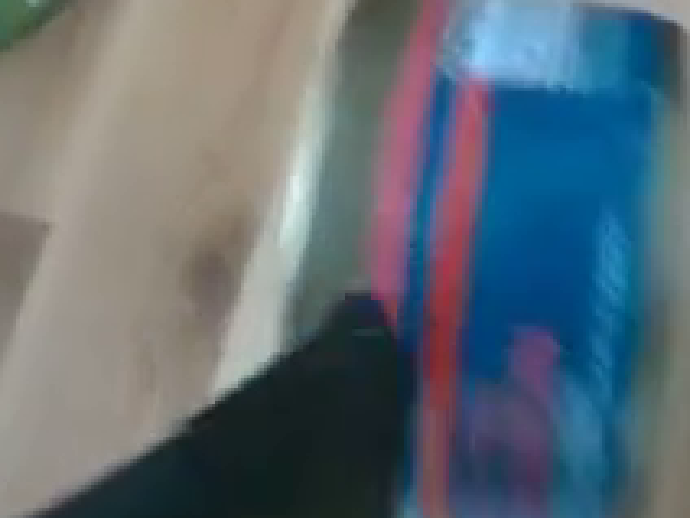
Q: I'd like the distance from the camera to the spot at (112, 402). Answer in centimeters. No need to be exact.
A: 21 cm.
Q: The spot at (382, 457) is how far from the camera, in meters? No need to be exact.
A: It's roughly 0.10 m from the lens.
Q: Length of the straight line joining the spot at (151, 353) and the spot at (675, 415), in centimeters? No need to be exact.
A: About 10 cm apart.
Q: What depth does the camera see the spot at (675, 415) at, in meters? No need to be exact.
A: Its depth is about 0.19 m.
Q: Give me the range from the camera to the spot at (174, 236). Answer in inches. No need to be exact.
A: That's 9 in.
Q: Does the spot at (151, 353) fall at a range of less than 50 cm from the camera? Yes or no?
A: Yes.
